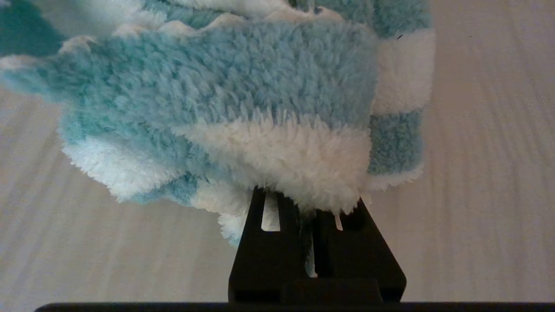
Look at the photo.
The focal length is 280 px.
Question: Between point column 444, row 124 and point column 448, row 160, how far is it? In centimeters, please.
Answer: I get 2.4 centimeters.

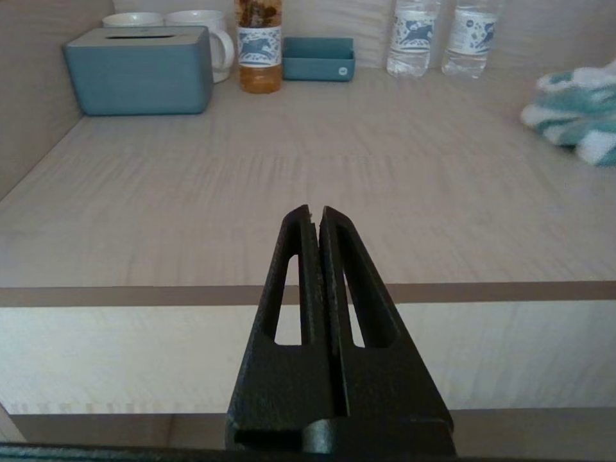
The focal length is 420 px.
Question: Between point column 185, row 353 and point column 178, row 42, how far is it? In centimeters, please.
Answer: I get 37.1 centimeters.

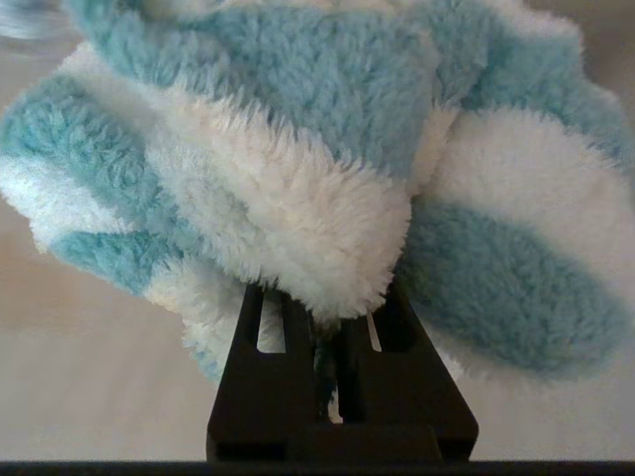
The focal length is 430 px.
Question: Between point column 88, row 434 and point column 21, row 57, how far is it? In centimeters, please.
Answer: I get 37.9 centimeters.

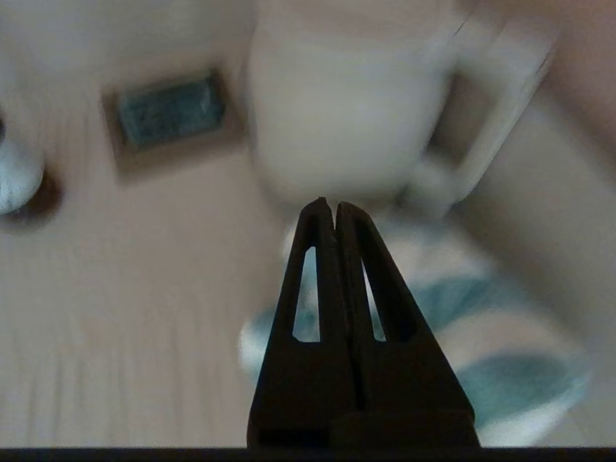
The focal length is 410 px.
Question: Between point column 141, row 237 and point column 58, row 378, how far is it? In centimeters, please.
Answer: I get 12.8 centimeters.

